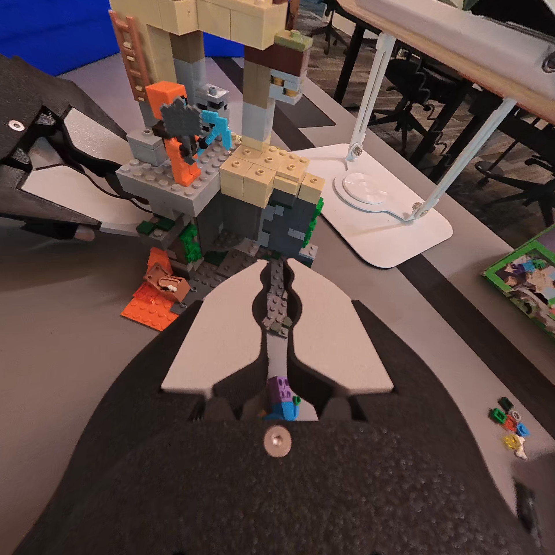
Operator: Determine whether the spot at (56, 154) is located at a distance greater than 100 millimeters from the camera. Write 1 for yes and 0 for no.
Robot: 1
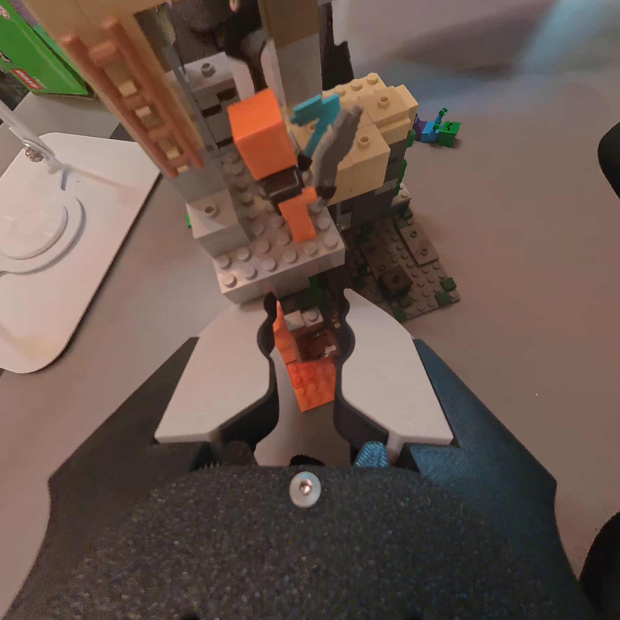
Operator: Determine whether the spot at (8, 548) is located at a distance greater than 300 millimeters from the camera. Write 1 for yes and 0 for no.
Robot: 0
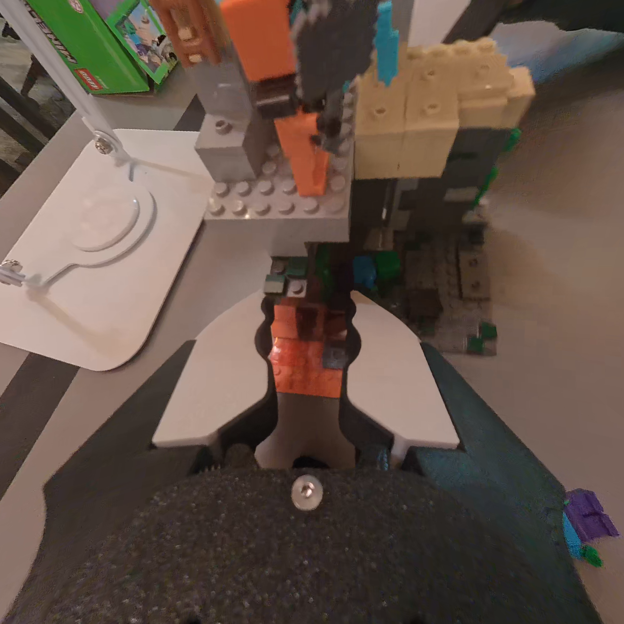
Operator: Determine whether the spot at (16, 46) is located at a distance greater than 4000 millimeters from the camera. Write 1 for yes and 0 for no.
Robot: 0
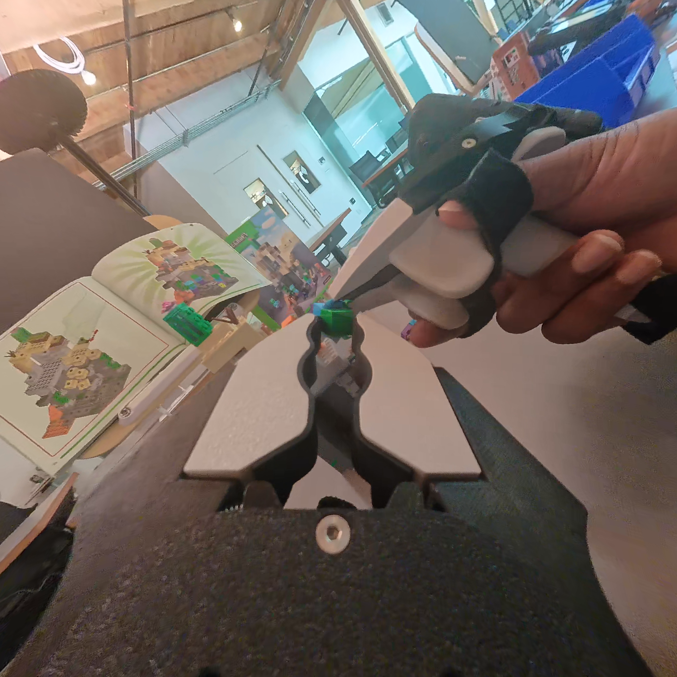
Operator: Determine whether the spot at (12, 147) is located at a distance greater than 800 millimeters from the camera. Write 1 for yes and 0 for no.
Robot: 1
